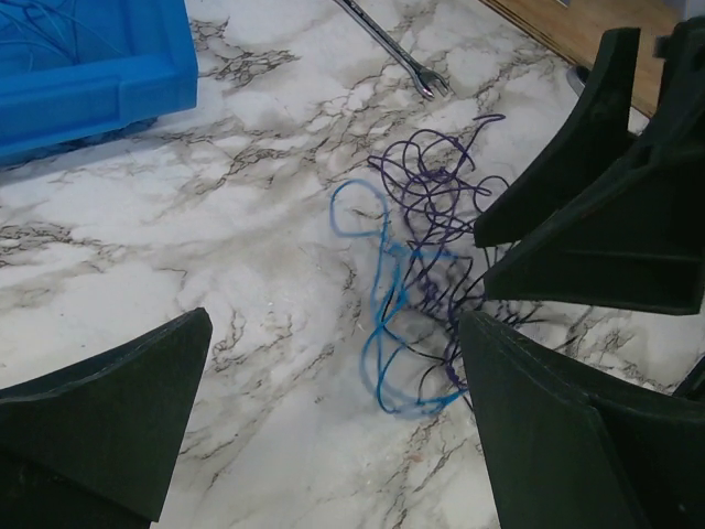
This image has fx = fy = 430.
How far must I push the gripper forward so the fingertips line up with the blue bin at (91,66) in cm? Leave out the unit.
12.7
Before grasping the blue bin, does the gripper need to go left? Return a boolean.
true
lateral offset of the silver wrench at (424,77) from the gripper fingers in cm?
right 6.6
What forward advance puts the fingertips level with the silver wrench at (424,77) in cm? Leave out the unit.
28.2
